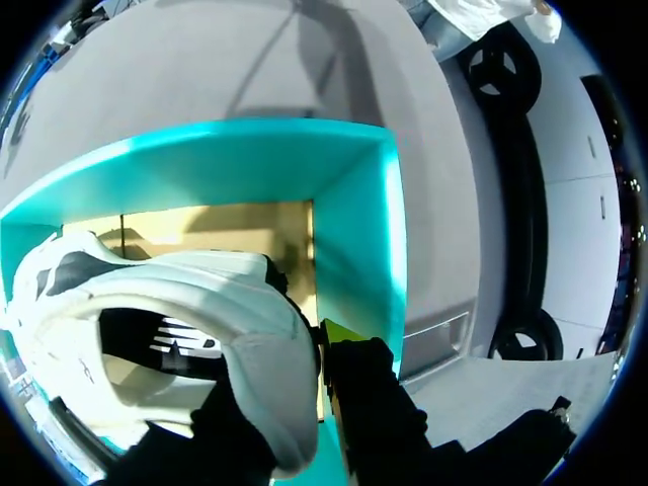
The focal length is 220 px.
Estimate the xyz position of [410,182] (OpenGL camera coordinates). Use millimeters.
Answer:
(116, 74, -242)

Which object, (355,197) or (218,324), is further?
(355,197)

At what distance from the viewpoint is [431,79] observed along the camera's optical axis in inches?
10.19

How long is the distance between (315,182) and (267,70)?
0.192m

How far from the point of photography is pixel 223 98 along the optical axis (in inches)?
7.36

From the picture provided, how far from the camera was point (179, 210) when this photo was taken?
0.585ft

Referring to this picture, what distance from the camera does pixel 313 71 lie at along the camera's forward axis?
0.687 ft

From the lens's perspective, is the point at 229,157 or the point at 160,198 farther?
the point at 160,198

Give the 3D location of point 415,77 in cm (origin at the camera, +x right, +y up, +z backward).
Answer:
(16.4, 27.4, -24.9)

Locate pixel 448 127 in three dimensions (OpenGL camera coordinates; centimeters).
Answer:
(21.3, 18.8, -26.4)

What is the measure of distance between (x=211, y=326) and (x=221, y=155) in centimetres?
6.7

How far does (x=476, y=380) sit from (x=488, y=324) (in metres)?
0.180

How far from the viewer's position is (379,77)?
0.232 metres

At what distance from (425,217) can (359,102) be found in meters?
0.169

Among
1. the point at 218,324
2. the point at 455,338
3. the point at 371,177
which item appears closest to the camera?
the point at 218,324

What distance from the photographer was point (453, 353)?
27.6 cm

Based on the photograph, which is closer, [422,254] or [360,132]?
[360,132]

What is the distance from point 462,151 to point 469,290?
0.228m

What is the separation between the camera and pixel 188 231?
181 mm

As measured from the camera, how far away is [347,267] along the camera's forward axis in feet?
0.411

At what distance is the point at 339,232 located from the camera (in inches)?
5.29

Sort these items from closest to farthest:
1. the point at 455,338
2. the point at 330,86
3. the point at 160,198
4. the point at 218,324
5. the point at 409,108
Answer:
the point at 218,324 < the point at 160,198 < the point at 330,86 < the point at 409,108 < the point at 455,338

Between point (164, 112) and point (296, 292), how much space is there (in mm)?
260
